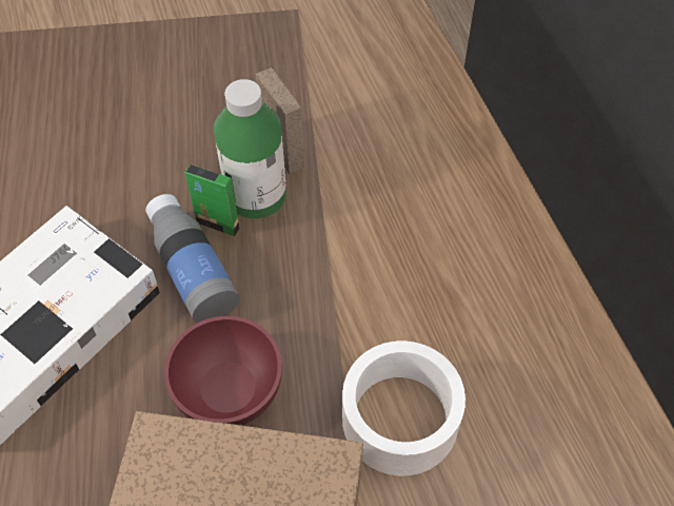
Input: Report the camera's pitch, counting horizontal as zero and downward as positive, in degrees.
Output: 57
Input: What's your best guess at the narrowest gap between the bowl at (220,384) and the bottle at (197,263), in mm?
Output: 17
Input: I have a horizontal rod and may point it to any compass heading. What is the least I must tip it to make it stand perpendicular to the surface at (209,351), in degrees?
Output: 45
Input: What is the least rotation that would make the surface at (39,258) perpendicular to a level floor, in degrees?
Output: 90
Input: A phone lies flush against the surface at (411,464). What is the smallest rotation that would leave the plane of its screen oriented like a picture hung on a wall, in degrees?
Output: 0
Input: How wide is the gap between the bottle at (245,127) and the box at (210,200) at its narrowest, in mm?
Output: 13
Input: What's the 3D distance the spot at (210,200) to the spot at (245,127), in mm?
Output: 84
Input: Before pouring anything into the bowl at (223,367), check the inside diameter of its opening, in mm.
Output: 88
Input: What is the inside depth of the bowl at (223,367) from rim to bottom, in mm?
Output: 37
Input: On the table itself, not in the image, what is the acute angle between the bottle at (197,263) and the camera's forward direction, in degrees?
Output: 28
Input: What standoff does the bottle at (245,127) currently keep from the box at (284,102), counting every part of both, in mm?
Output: 10
